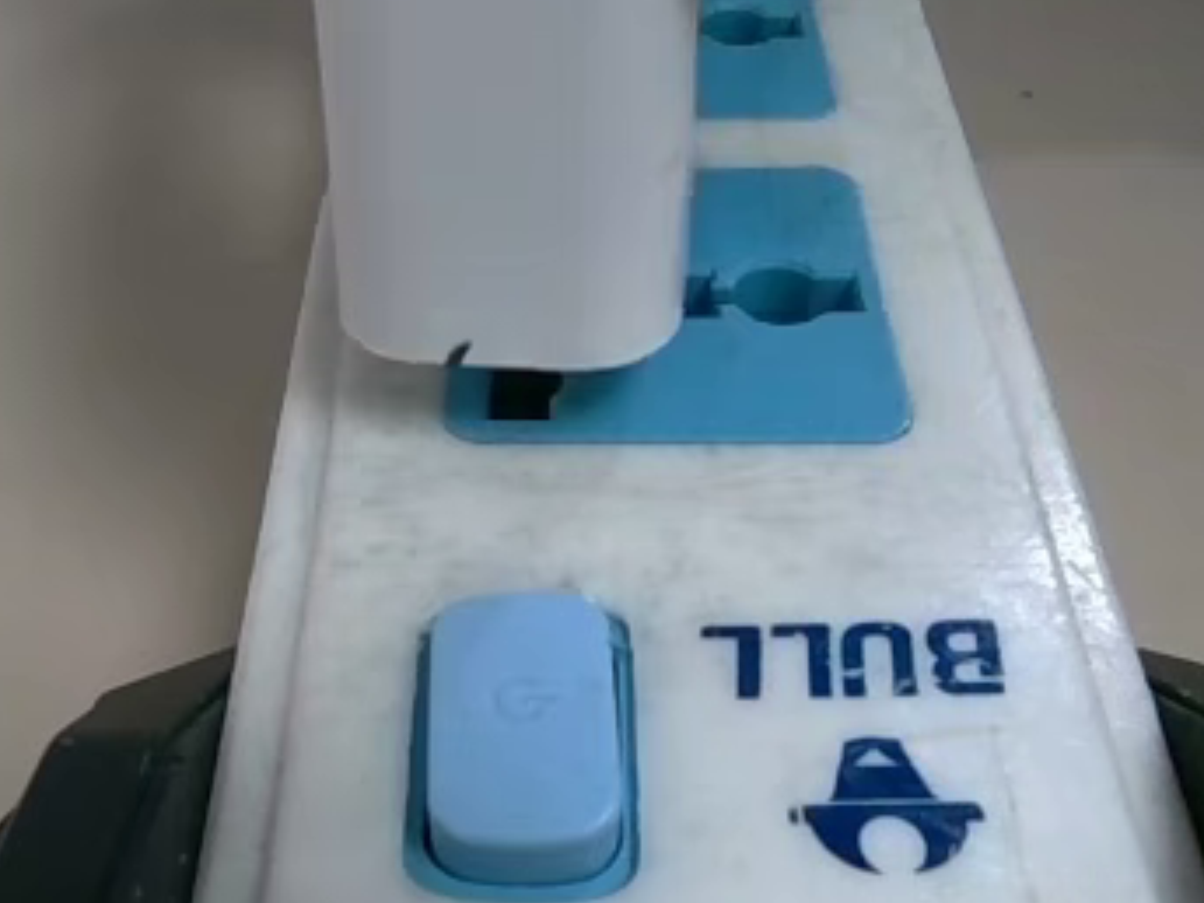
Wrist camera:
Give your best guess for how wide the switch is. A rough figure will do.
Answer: The true width of the switch is 11 mm.
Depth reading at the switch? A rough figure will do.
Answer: The z-distance from the camera to the switch is 77 mm.
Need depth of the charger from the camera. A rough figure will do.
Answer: The distance from the camera to the charger is 74 mm.
